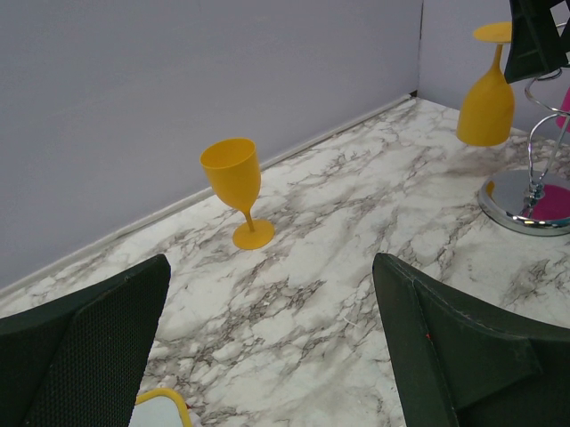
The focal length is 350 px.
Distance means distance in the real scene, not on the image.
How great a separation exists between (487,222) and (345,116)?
450 mm

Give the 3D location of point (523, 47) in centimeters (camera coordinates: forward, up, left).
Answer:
(34.2, 16.9, -23.3)

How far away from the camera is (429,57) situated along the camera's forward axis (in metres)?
0.881

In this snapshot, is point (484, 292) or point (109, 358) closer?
point (109, 358)

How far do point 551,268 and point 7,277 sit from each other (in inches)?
34.43

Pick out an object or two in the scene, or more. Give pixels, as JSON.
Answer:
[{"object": "upright orange glass", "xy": [234, 182]}]

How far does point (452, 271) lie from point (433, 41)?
2.110ft

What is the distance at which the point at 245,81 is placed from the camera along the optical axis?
26.85 inches

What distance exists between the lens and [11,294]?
59.7 centimetres

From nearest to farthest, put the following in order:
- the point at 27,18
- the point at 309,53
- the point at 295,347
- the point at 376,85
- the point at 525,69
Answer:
the point at 525,69, the point at 295,347, the point at 27,18, the point at 309,53, the point at 376,85

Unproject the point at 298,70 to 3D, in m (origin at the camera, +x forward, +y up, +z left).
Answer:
(0.735, 0.312, -0.022)

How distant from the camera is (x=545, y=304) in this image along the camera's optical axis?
42.7 cm

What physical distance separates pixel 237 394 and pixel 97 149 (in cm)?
46.4

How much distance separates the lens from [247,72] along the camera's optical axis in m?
0.676

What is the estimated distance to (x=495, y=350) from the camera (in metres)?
0.065

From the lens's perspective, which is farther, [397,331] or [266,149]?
[266,149]

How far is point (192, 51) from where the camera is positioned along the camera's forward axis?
60.4cm

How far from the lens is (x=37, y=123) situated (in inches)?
21.01
